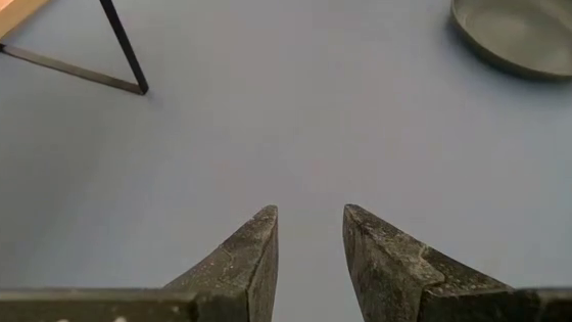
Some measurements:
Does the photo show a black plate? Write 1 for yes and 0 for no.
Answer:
1
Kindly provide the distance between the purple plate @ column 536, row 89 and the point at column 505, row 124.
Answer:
I can't find the purple plate in this picture.
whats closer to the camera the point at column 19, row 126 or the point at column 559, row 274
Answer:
The point at column 559, row 274.
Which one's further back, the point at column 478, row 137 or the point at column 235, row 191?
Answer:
the point at column 478, row 137
